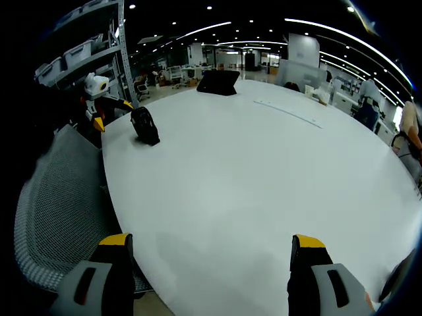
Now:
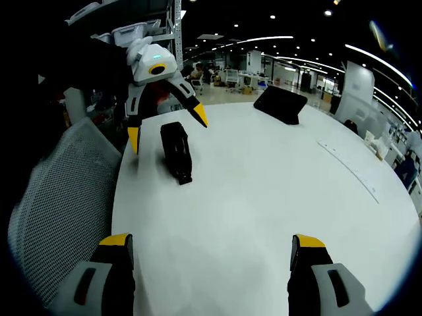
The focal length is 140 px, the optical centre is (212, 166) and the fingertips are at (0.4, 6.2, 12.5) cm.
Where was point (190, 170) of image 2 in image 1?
[157, 135]
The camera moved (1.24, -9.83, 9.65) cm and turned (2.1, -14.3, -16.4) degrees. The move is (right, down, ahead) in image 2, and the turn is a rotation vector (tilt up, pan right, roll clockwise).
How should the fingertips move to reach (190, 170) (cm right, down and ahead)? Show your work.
Match in image 1: (157, 135)
Lens distortion: too large to triangulate
Estimated depth: about 25.2 cm
Right of the camera = (x - centre x) * depth / focal length = (190 - 212) * 25.2 / 140 = -4.0 cm
Down from the camera = (y - centre y) * depth / focal length = (170 - 166) * 25.2 / 140 = 0.7 cm
From the fingertips = (right, down, depth) - fingertips = (-4.0, 0.7, 25.2) - (0.4, 6.2, 12.5) = (-4.4, -5.5, 12.7) cm
Between the fingers? no
